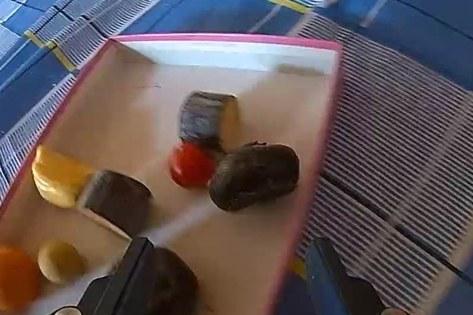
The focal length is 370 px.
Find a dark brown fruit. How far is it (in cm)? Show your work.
Location: (255, 173)
Edges: (209, 187), (298, 160)
Span in the image = sqrt((298 - 209)**2 + (187 - 160)**2) = 93 px
Real span ~ 4.5 cm
Distance from the camera = focal length * real span / span in the image = 370 * 4.5 / 93 = 17.9 cm
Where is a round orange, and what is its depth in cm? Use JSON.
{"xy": [6, 267], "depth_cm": 18.4}
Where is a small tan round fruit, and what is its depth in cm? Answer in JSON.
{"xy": [59, 259], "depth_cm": 18.9}
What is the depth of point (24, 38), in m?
0.39
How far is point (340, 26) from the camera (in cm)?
25.4
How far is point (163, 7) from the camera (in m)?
0.34
